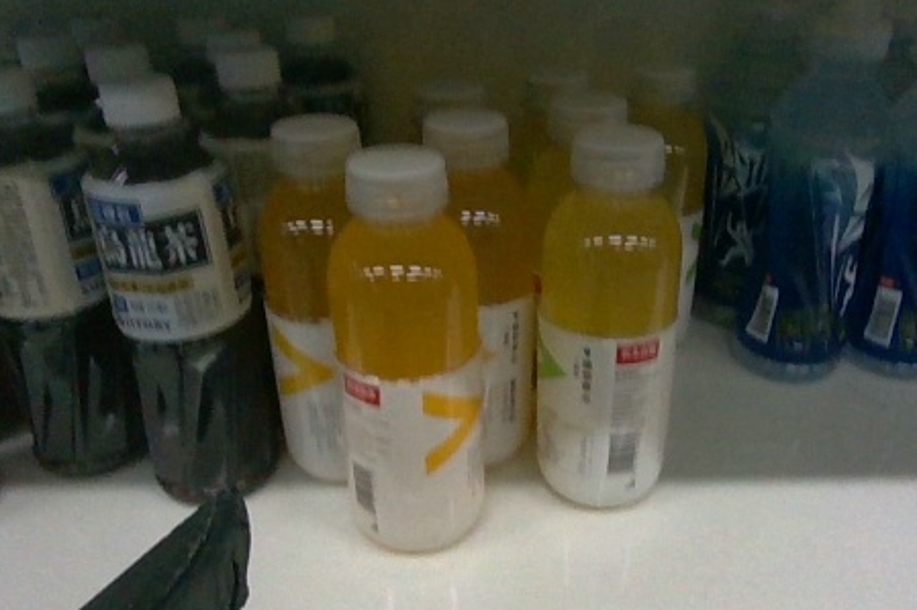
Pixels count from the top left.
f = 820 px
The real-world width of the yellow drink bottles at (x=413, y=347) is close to 60 millimetres.
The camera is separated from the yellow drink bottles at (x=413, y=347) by 327 millimetres.
